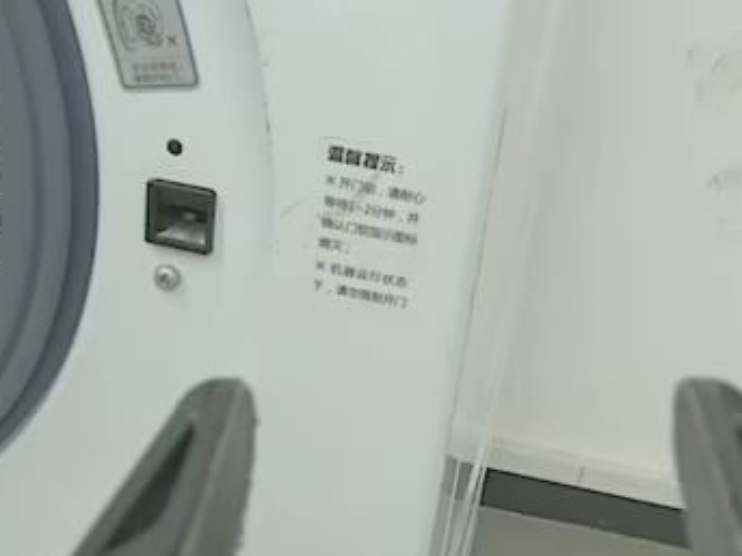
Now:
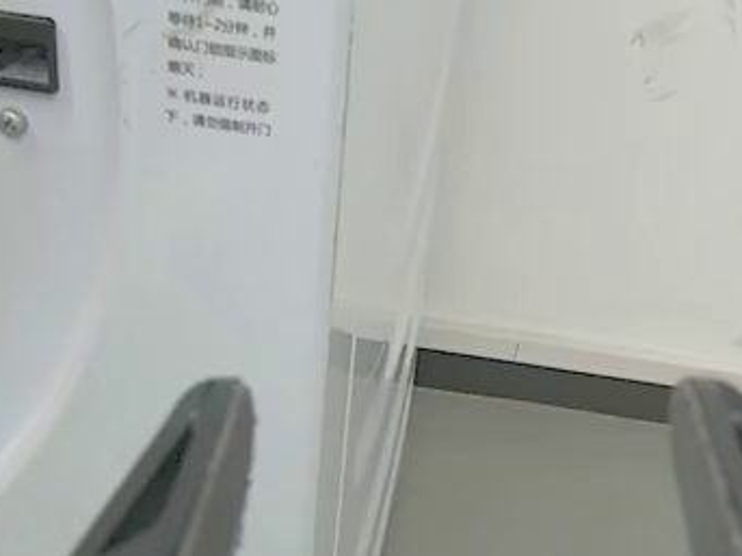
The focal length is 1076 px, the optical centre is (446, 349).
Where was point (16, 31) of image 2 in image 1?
[180, 198]
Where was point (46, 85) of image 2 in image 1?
[202, 247]
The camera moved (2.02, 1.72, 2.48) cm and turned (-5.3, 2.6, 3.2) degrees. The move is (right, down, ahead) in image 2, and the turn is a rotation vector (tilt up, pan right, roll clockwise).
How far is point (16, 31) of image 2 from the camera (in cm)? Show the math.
Same point in image 1: (180, 198)
Lens distortion: small
Without the rotation = (180, 198) rotated by (5.3, -2.6, -3.2) degrees = (111, 109)
Shift in x = 111 − 16 = 95 px
Pixels from centre = 111 − 446 = -335 px
Depth = (focal length × move right − pixels from centre × move ahead) / shift = (1076 × 2.02 − (-335) × 2.48) / 95 = (2173.52 − (-830.8)) / 95 = 3004.32 / 95 = 31.6 cm
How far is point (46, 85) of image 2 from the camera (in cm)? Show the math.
Same point in image 1: (202, 247)
Lens distortion: small
Without the rotation = (202, 247) rotated by (5.3, -2.6, -3.2) degrees = (138, 159)
Shift in x = 138 − 46 = 92 px
Pixels from centre = 138 − 446 = -308 px
Depth = (focal length × move right − pixels from centre × move ahead) / shift = (1076 × 2.02 − (-308) × 2.48) / 92 = (2173.52 − (-763.84)) / 92 = 2937.36 / 92 = 31.9 cm
